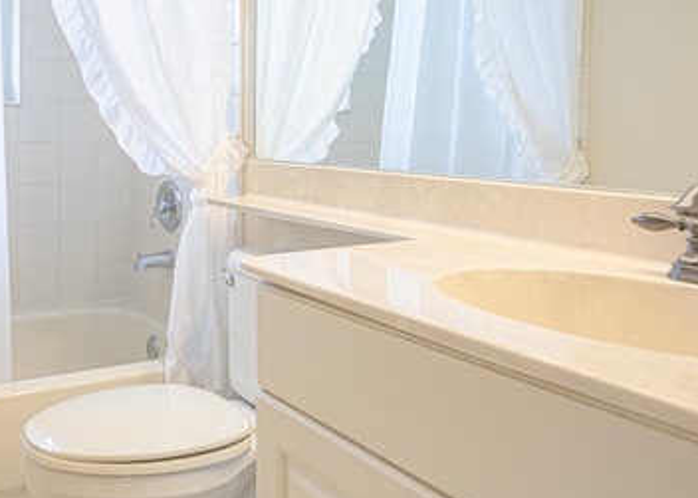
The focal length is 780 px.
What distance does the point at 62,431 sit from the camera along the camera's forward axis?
1441 millimetres

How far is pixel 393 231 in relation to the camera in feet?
4.73

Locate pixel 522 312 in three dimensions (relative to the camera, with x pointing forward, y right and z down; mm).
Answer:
(1064, 225, 83)

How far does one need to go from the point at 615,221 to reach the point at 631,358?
568 millimetres

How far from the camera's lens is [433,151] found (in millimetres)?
1571

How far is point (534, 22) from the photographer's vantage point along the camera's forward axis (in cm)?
139

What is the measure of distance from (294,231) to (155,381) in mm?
603

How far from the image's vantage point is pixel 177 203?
8.03 ft

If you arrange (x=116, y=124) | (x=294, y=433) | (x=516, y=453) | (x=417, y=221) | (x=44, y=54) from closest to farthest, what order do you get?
1. (x=516, y=453)
2. (x=294, y=433)
3. (x=417, y=221)
4. (x=116, y=124)
5. (x=44, y=54)

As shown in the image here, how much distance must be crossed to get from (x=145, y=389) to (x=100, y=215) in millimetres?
1289

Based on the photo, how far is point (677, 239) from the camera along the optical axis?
44.3 inches

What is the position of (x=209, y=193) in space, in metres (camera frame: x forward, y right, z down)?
(2.04, -0.37, -0.15)

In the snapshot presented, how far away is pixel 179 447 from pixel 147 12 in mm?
1096

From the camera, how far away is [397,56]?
172 centimetres

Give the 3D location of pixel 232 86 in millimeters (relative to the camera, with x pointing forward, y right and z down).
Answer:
(2138, -324, -452)

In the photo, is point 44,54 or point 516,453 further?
point 44,54

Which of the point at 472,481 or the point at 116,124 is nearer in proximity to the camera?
the point at 472,481

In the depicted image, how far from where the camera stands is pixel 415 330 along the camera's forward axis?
2.64ft

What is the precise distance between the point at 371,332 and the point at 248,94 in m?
1.38

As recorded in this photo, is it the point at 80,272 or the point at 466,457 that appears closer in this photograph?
the point at 466,457

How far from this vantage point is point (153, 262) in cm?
243

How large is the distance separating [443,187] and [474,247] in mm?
263

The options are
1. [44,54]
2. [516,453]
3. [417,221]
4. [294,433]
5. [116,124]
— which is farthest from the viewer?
[44,54]
